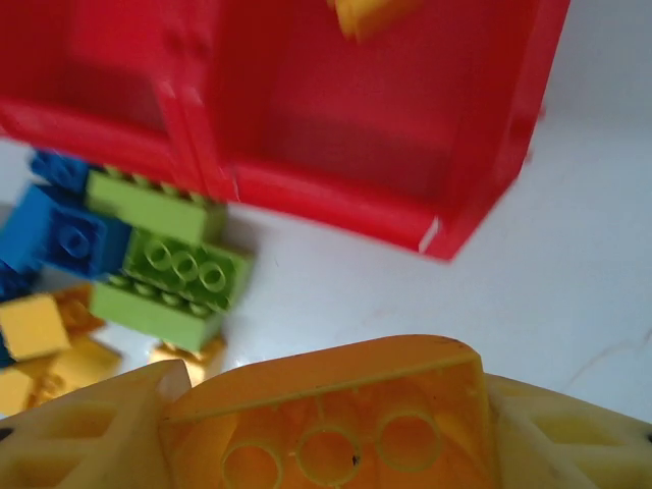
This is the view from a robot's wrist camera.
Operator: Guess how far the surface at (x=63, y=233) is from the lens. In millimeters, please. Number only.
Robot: 202
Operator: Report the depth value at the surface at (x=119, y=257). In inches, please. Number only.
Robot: 8.3
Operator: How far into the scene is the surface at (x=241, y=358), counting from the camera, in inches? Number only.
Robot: 9.5
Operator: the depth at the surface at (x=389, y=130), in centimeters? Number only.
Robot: 20.7
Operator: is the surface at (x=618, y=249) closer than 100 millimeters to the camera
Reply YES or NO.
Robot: NO
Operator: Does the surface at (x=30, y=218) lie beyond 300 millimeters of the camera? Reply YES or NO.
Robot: NO
